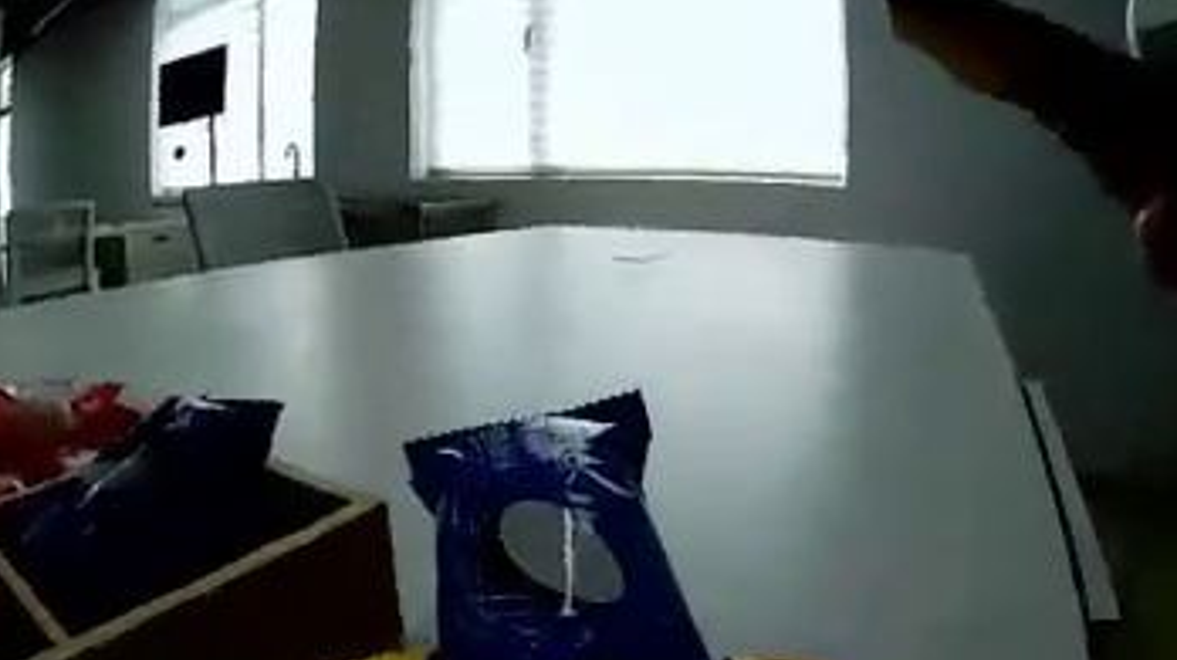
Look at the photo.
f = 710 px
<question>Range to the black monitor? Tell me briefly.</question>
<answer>About 120.9 inches.</answer>
